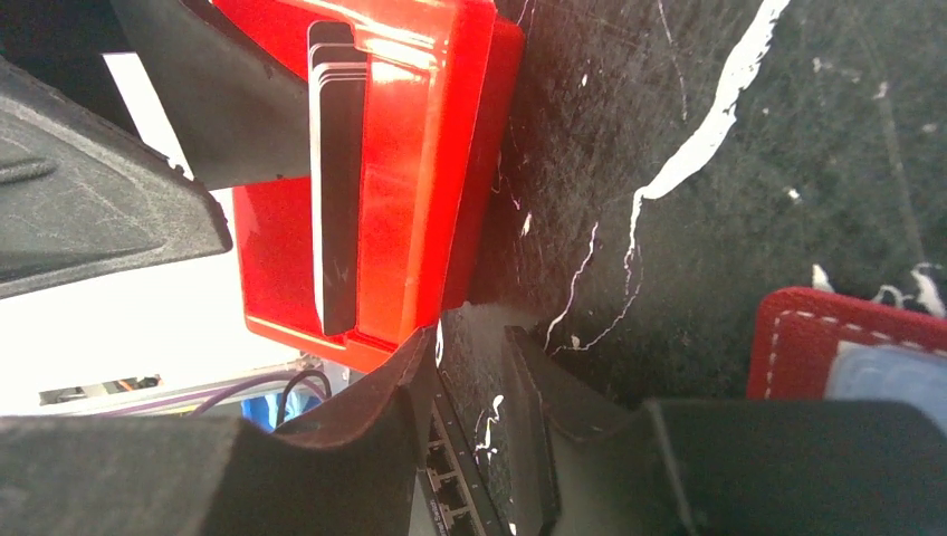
**Question:** How far forward must the end effector still travel before its fingertips draw even with the bright red bin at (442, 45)?
**Answer:** About 2.5 centimeters.

**Question:** What lateral offset separates the bright red bin from the gripper's fingertips?
**Answer:** Left: 0.5 centimeters.

